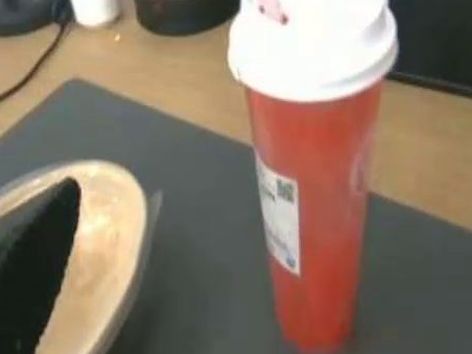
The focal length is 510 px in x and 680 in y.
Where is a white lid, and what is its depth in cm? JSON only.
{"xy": [336, 47], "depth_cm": 23.9}
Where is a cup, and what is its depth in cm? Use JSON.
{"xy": [311, 73], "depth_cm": 23.8}
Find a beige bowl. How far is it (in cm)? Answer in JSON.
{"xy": [92, 282], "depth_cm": 39.0}
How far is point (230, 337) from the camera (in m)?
0.38
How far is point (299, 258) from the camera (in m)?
0.31
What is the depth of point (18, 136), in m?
0.57
